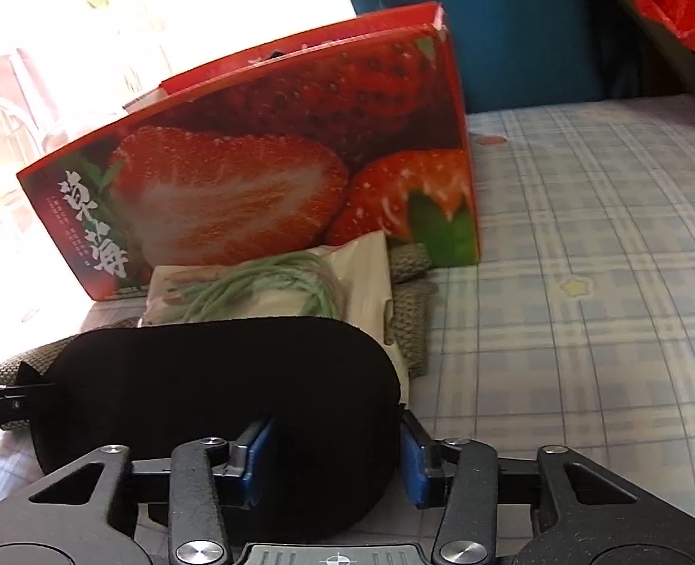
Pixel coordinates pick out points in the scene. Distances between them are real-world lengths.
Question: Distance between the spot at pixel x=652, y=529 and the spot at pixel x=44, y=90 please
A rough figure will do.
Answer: Roughly 88 cm.

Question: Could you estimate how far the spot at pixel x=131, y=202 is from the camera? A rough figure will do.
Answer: Estimated at 26 cm.

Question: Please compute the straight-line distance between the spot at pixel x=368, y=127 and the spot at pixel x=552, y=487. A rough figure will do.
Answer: Looks like 18 cm.

